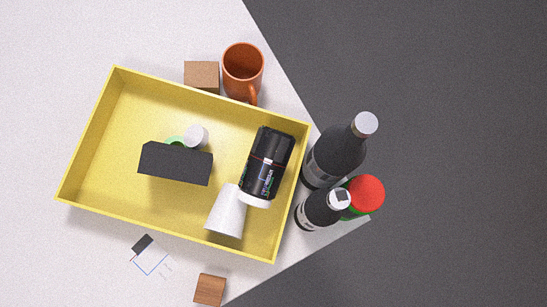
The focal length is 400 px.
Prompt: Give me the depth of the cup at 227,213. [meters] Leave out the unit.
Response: 0.679

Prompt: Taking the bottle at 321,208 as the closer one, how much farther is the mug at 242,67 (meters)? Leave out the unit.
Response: 0.233

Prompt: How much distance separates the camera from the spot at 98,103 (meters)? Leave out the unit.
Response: 0.702

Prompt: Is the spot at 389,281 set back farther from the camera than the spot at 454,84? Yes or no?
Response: No

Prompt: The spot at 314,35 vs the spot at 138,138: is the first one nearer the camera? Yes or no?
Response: No

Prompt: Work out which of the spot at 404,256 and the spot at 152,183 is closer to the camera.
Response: spot at 152,183

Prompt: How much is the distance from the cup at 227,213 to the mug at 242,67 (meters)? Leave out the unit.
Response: 0.316

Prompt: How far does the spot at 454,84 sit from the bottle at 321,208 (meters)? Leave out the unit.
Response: 1.371

